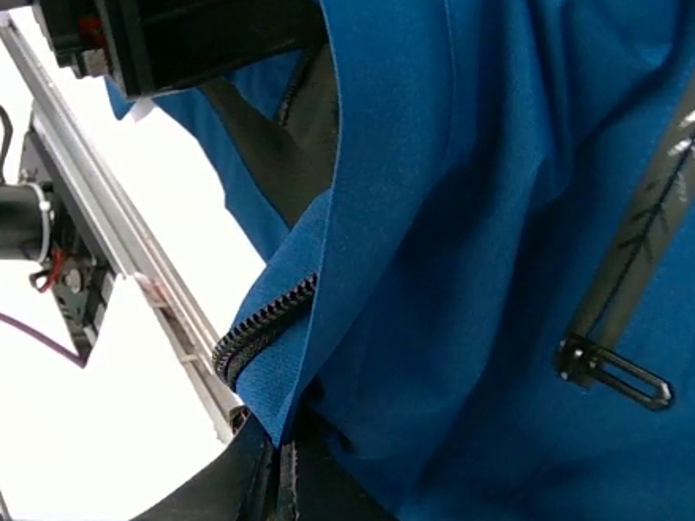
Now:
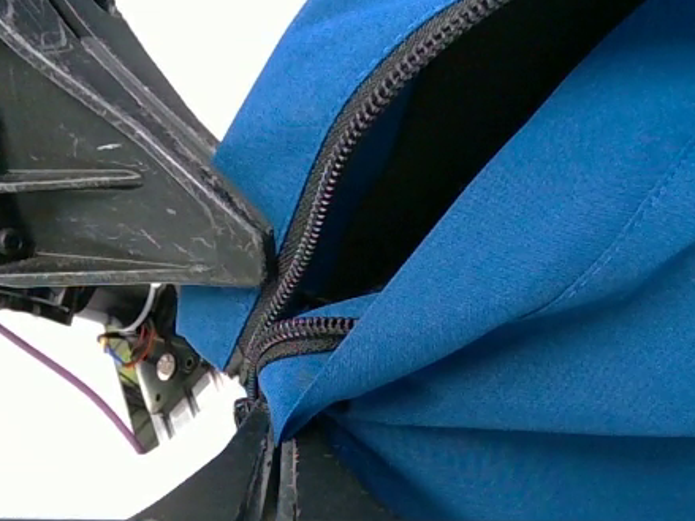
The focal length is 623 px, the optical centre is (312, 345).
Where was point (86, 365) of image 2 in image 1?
[31, 311]
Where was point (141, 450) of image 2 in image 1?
[83, 363]
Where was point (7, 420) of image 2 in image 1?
[8, 379]
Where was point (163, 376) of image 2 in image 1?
[75, 289]
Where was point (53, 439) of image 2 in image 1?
[35, 382]
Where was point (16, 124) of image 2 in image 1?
out of view
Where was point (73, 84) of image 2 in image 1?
out of view
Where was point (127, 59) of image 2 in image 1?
out of view
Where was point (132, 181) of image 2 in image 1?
out of view
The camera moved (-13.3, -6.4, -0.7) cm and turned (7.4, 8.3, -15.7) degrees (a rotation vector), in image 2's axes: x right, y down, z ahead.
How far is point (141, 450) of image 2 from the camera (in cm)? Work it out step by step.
Match in image 1: (83, 363)
Lens distortion: small
With the camera's turn undone = (83, 363) rotated by (-7.4, -8.3, 15.7) degrees = (-34, 367)
Disparity in x = -34 - 141 = -175 px
Pixels from centre = -34 - 312 = -346 px
Depth = (focal length · move right - pixels from centre · move ahead) / disparity = (623 · (-13.3) - (-346) · (-0.7)) / (-175) = (-8285.9 - 242.2) / (-175) = -8528.1 / (-175) = 48.7 cm
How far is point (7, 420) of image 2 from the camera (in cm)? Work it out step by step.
Match in image 1: (8, 379)
Lens distortion: small
With the camera's turn undone = (8, 379) rotated by (-7.4, -8.3, 15.7) degrees = (-124, 361)
Disparity in x = -124 - 7 = -131 px
Pixels from centre = -124 - 312 = -436 px
Depth = (focal length · move right - pixels from centre · move ahead) / disparity = (623 · (-13.3) - (-436) · (-0.7)) / (-131) = (-8285.9 - 305.2) / (-131) = -8591.1 / (-131) = 65.6 cm
